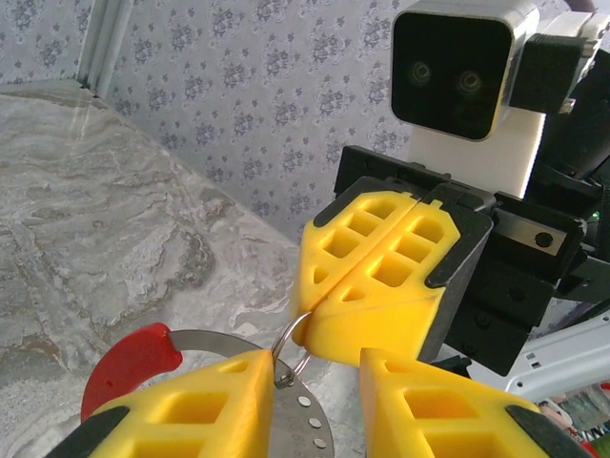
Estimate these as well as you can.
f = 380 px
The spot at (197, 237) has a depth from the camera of 56.3 cm.
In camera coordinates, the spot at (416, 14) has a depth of 12.4 cm.
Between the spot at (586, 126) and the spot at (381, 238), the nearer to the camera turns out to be the spot at (381, 238).
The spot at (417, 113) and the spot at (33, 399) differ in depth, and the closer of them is the spot at (417, 113).
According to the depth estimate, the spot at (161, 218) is 55.1 cm from the camera.
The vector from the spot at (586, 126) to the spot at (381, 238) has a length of 13.1 cm.
